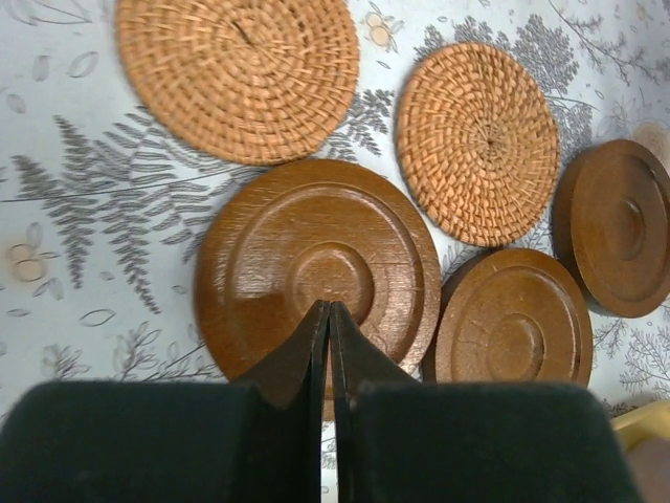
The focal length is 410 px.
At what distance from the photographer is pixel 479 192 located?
0.21 meters

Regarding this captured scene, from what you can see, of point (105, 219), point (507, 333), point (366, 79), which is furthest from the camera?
point (507, 333)

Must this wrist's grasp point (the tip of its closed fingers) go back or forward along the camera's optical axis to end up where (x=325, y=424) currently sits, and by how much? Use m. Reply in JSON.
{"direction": "back", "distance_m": 0.060}

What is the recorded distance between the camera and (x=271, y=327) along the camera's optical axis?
0.538 ft

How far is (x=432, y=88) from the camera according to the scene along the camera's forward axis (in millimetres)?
199

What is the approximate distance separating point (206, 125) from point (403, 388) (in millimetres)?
149

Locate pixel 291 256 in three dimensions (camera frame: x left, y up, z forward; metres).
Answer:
(0.019, 0.000, 0.169)

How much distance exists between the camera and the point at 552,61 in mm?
240

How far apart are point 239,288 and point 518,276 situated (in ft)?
0.47

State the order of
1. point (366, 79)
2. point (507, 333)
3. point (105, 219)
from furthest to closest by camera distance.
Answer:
point (507, 333) → point (366, 79) → point (105, 219)

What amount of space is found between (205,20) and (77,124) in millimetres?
63

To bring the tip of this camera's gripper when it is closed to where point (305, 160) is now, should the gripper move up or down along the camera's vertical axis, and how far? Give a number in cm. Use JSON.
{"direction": "up", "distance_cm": 5.9}

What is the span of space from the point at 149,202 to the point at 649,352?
314 millimetres

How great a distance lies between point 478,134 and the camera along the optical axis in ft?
0.69

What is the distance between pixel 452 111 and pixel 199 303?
0.15 metres

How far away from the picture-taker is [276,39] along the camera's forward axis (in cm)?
16.8

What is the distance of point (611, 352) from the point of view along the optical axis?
25.3 cm

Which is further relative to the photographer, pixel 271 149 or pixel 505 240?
pixel 505 240

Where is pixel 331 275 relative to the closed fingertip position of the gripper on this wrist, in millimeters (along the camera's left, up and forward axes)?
(-1, 11, 27)

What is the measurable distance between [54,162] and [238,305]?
0.08 m

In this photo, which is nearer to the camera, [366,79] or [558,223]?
[366,79]

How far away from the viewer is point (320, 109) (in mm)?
175

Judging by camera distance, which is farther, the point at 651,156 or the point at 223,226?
the point at 651,156

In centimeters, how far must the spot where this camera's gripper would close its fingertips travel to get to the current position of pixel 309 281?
2.6

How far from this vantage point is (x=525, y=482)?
0.096 feet

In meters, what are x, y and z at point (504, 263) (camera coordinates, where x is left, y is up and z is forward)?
(-0.085, -0.003, 0.206)

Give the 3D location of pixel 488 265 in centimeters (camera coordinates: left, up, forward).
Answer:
(-7.5, -0.4, 20.2)
